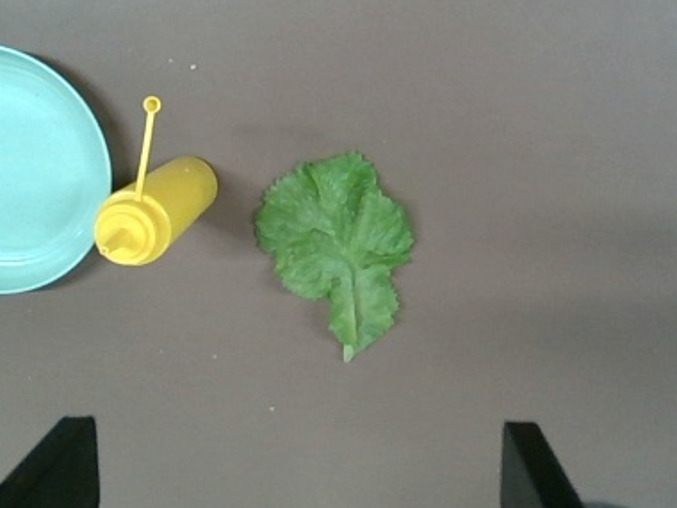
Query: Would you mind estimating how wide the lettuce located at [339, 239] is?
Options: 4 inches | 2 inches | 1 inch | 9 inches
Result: 4 inches
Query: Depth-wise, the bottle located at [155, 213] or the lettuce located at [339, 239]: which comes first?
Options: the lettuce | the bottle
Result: the bottle
